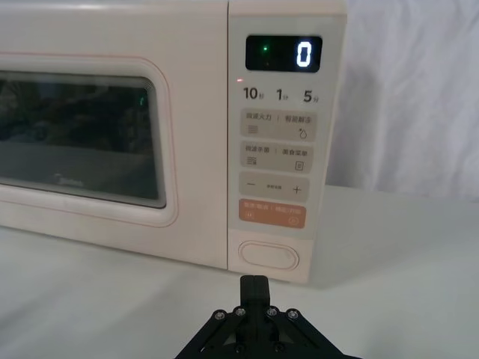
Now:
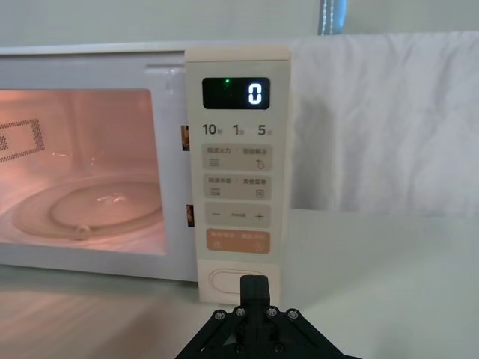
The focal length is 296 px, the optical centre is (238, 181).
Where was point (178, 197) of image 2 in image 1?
[212, 164]
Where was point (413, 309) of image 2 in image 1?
[452, 299]
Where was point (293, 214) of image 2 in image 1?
[328, 190]
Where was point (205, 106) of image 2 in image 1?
[247, 67]
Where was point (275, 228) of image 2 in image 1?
[312, 203]
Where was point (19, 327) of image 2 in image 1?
[58, 278]
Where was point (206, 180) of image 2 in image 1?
[242, 148]
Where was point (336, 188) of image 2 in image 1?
[374, 166]
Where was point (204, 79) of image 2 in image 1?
[249, 37]
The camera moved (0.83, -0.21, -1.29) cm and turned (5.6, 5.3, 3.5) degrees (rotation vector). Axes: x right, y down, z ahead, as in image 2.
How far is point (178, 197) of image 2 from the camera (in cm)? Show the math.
Same point in image 1: (212, 164)
Lens distortion: small
Corrected for the turn = (212, 164) rotated by (-5.6, -5.3, -3.5) degrees = (184, 195)
Shift in x = 184 - 178 = 6 px, too small to triangulate
Estimated depth: about 27.2 cm
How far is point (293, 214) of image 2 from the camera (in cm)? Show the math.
Same point in image 1: (328, 190)
Lens distortion: small
Corrected for the turn = (328, 190) rotated by (-5.6, -5.3, -3.5) degrees = (301, 214)
Shift in x = 301 - 293 = 8 px, too small to triangulate
Estimated depth: about 52.6 cm
